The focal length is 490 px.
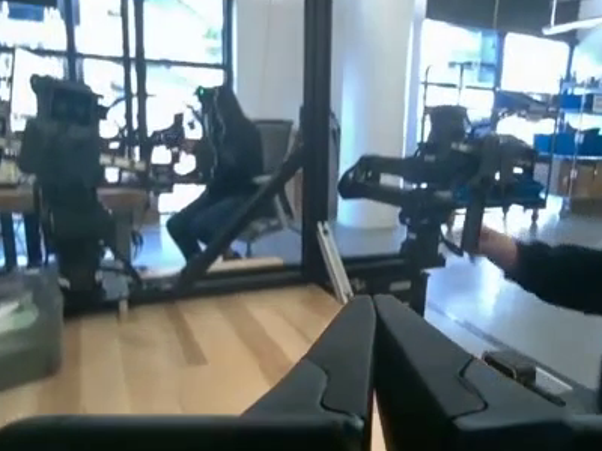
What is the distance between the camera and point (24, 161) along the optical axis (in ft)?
1.71

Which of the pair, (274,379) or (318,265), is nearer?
(274,379)

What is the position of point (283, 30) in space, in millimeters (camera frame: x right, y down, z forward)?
(-138, -1626, 4099)

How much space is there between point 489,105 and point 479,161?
15.189 ft

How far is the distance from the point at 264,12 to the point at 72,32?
1457 mm

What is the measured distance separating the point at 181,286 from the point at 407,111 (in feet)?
12.71

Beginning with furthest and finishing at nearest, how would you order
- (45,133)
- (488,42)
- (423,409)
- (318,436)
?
(488,42) > (45,133) > (423,409) > (318,436)

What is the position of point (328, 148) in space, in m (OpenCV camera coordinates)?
(0.047, -0.127, 0.805)

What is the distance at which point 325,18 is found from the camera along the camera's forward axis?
2.470 feet

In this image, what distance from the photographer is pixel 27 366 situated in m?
0.52

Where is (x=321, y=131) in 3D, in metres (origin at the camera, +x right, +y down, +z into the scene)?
(0.034, -0.153, 0.797)

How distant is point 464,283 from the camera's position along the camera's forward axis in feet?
11.99

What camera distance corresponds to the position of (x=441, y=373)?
67 millimetres

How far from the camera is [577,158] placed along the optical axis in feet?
16.54

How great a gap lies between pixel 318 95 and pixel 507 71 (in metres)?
4.95

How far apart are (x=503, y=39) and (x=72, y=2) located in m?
3.99

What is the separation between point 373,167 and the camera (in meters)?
1.05

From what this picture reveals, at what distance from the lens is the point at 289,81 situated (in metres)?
4.16

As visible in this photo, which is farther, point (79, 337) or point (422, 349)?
point (79, 337)

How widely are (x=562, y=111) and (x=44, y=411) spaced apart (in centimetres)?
571.0

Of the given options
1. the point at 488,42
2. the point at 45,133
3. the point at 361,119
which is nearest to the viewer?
the point at 45,133

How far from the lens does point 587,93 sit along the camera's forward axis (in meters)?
4.98

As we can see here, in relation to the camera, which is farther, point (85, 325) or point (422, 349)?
point (85, 325)
